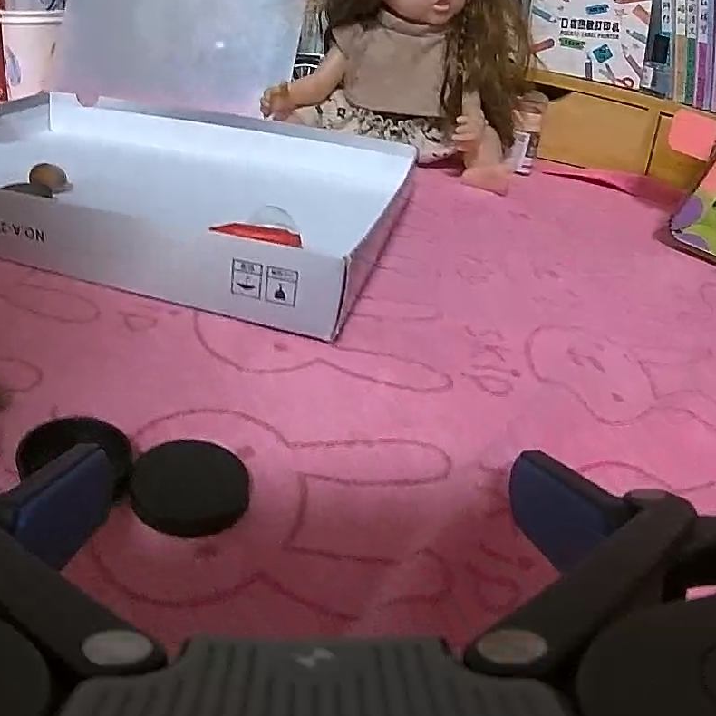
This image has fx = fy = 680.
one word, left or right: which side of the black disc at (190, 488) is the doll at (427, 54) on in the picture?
Right.
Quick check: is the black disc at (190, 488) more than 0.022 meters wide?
Yep.
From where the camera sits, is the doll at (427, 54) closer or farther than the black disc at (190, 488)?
Farther.
